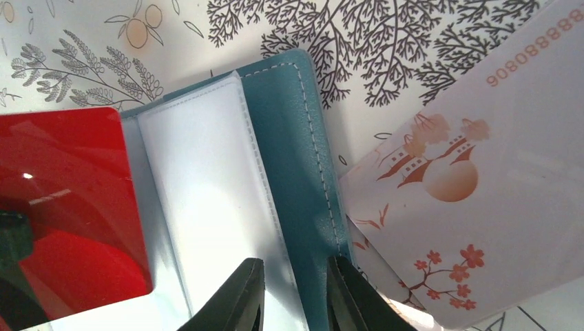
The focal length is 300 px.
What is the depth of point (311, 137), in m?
0.088
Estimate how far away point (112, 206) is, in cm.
10.0
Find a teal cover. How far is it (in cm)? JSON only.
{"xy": [278, 79], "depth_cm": 8.8}
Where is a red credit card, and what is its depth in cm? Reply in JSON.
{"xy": [65, 176], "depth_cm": 8.8}
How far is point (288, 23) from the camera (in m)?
0.088
